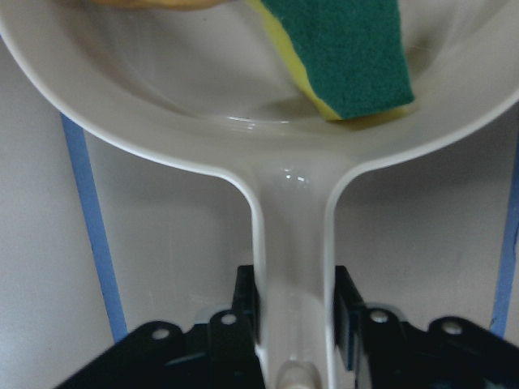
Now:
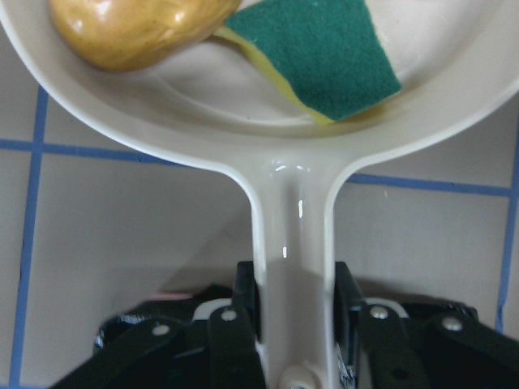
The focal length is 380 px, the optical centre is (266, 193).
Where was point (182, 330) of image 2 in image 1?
on the gripper
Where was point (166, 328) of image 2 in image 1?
on the gripper
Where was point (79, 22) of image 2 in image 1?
out of view
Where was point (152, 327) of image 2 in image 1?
on the gripper
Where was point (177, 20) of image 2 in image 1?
out of view
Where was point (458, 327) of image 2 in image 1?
on the gripper
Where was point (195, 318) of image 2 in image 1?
on the gripper
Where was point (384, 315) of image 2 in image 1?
on the gripper
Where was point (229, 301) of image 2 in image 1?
on the gripper
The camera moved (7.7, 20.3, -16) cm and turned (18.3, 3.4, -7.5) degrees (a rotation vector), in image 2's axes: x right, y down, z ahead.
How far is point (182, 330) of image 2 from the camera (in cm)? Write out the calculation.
Same point in image 1: it moves with the camera, so can't triangulate
Estimated depth ≈ 10.8 cm
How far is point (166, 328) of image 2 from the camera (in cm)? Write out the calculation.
Same point in image 1: it moves with the camera, so can't triangulate
Estimated depth ≈ 10.5 cm
